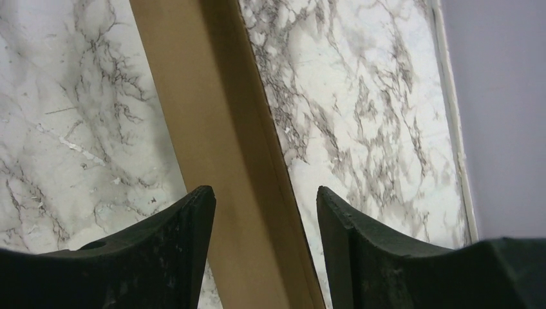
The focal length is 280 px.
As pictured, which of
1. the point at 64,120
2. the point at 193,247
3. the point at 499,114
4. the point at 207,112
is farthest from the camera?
the point at 499,114

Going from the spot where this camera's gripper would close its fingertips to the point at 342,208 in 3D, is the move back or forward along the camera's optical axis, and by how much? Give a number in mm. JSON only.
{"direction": "back", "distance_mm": 42}

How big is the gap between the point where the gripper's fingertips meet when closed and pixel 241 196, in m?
0.038

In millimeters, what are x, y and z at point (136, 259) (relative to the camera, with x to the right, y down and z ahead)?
(-33, 25, 66)

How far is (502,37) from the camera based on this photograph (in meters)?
0.422

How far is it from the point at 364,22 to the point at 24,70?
1.481ft

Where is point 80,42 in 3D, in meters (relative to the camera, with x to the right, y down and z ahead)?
(-0.221, -0.129, 0.314)

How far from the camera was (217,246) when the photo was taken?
181 millimetres

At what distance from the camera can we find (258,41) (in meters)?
0.382

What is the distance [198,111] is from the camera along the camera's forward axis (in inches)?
6.92

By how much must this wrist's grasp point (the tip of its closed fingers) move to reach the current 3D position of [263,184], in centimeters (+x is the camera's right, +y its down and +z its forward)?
(-0.2, 0.0, 3.5)

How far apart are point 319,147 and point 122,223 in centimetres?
27.2

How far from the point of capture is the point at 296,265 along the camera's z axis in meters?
0.187

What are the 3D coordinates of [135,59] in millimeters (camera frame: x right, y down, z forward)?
(-167, -116, 332)

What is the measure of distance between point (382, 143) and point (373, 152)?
24 millimetres

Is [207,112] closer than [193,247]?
No

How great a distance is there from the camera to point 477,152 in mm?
497

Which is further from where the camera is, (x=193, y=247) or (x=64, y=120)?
(x=64, y=120)

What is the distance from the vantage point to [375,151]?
17.31 inches

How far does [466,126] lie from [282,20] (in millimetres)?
380

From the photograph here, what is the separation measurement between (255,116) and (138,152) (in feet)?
0.697

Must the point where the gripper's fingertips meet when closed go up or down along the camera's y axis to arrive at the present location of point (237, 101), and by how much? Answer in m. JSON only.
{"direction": "up", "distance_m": 0.054}

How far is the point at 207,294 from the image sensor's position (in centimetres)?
35.3

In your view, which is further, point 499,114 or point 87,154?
point 499,114

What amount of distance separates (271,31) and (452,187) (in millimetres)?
408

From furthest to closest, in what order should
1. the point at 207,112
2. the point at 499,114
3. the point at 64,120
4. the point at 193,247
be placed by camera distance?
1. the point at 499,114
2. the point at 64,120
3. the point at 207,112
4. the point at 193,247

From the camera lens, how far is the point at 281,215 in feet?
0.608
